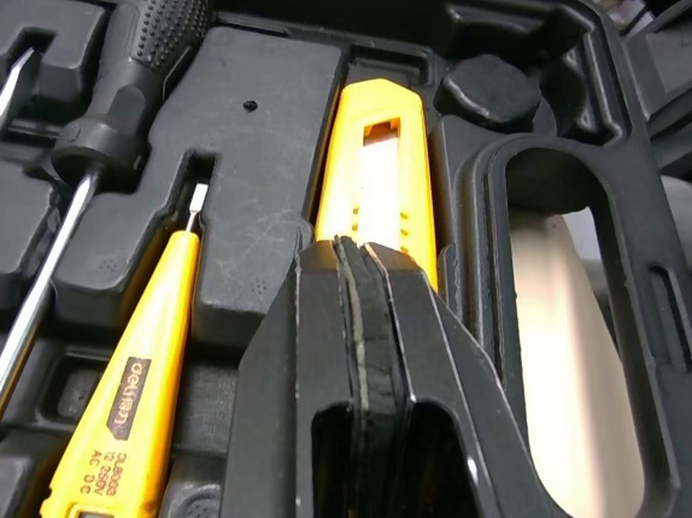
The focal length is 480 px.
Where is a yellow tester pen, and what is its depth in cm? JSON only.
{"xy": [375, 201], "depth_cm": 11.5}
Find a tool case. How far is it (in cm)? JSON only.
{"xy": [522, 81], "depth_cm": 14.6}
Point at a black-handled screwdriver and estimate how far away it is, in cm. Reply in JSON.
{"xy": [153, 33], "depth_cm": 12.5}
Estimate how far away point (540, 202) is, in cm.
13.7
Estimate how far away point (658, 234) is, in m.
0.109
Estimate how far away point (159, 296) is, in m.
0.098
